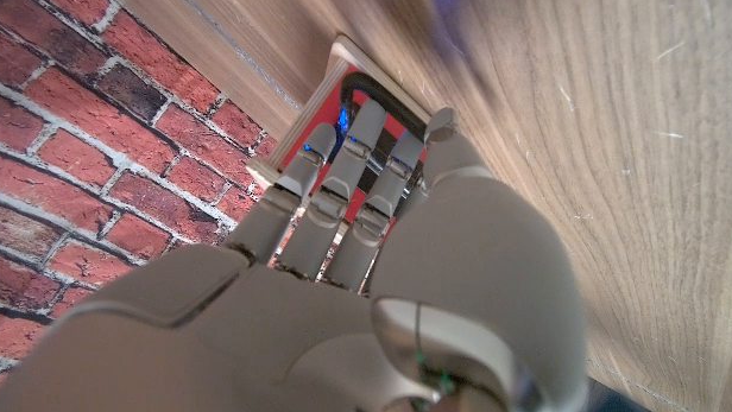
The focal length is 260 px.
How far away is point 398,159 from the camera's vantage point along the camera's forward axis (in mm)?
156

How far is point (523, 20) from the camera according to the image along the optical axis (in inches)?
4.51

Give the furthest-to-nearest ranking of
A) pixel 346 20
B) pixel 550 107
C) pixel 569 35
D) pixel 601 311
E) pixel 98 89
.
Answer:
pixel 98 89
pixel 601 311
pixel 346 20
pixel 550 107
pixel 569 35

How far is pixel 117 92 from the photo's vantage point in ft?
1.50

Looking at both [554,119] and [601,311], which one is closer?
[554,119]

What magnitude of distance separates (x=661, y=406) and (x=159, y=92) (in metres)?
1.09

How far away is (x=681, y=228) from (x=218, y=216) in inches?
25.57

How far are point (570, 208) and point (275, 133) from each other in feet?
1.65

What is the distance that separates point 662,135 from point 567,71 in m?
0.05

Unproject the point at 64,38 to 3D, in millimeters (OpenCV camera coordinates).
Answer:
(-466, -239, 426)

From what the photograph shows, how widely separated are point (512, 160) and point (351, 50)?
13.3cm

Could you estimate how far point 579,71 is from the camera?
0.12 metres

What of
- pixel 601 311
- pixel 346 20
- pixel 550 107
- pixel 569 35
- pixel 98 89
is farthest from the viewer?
pixel 98 89

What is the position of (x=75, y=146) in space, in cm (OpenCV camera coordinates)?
(-47.9, -9.0, 44.7)

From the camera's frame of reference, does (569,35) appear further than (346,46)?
No

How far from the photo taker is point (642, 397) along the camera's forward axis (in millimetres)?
519

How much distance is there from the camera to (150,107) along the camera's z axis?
48.1 centimetres

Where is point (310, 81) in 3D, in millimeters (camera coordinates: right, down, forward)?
(-56, -116, 274)

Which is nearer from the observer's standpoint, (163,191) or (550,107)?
(550,107)

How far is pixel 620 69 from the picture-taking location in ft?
0.35

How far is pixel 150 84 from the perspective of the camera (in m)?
0.48

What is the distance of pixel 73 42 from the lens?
0.43m

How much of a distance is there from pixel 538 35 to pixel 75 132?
0.64 meters
